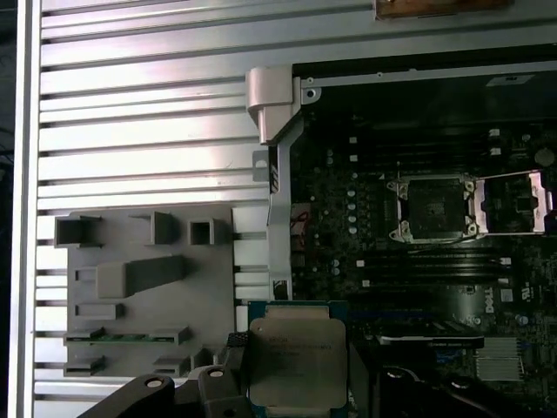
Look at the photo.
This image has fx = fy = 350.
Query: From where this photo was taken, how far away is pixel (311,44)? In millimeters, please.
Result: Close to 430 millimeters.
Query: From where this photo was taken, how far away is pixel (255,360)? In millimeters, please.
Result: Close to 152 millimeters.
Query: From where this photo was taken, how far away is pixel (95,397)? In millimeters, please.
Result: Close to 431 millimeters.
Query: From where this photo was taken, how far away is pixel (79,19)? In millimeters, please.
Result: Close to 476 millimeters.
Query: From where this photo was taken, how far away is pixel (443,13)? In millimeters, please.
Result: Close to 409 millimeters.
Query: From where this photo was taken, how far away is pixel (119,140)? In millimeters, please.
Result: Close to 453 millimeters.
